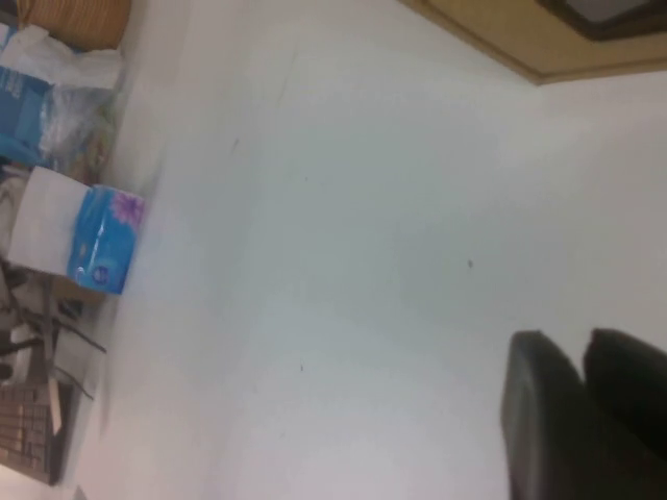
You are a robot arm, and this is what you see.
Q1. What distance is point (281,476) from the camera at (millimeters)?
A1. 476 mm

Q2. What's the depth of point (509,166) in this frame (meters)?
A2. 0.374 m

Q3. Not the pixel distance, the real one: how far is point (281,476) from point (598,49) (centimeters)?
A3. 35.6 cm

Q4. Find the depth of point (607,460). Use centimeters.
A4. 7.2 cm

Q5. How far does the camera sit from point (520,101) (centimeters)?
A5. 37.7 cm

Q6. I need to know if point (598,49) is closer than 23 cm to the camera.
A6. No

